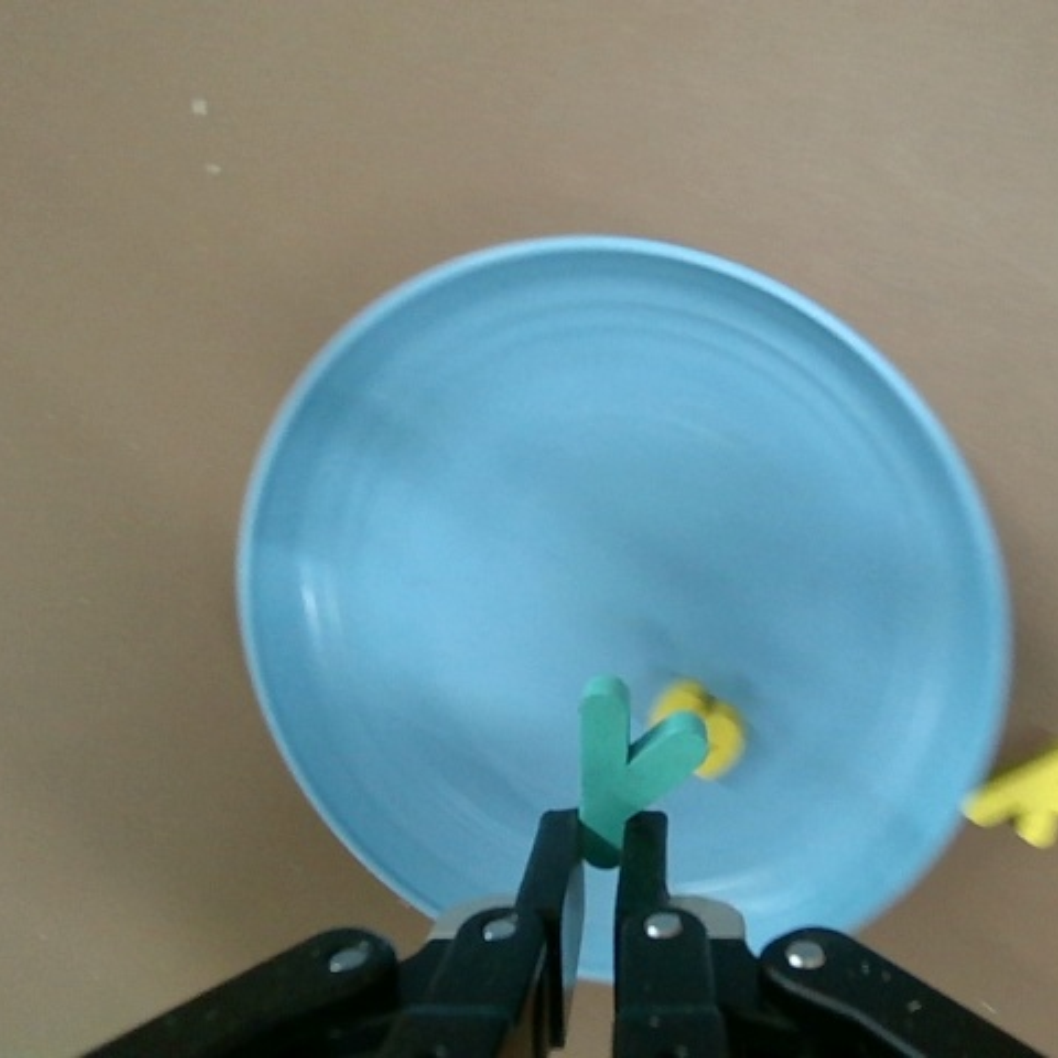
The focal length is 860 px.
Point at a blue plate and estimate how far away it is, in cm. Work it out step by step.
Location: (587, 457)
Opposite edges: (241, 549), (1007, 621)
Size in the image = sqrt((1007 - 241)^2 + (621 - 549)^2) = 769 px
True size ≈ 19.4 cm
Distance from the camera = focal length * true size / size in the image = 860 * 19.4 / 769 = 21.7 cm
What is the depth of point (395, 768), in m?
0.25
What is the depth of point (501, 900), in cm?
14.4
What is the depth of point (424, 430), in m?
0.23
